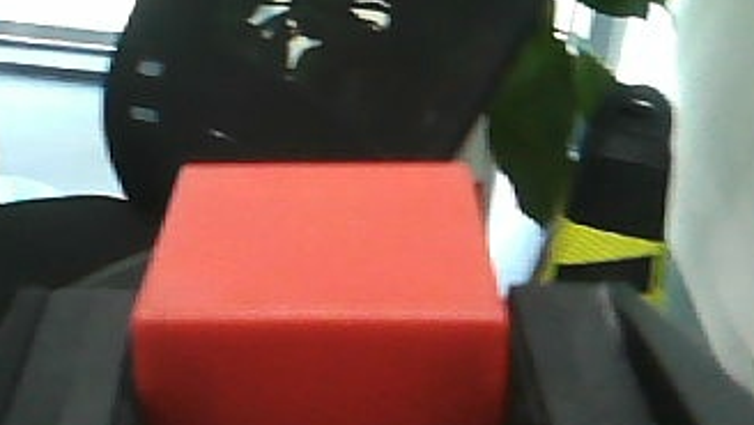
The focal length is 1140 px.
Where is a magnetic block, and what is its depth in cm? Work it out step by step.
Location: (320, 380)
Edges: (136, 390), (504, 390)
Apparent size = 504 - 136 = 368 px
Real size ≈ 3.1 cm
Distance from the camera = focal length * real size / apparent size = 1140 * 3.1 / 368 = 9.6 cm
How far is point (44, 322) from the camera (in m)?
0.099
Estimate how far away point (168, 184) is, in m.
1.021
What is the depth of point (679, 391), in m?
0.084
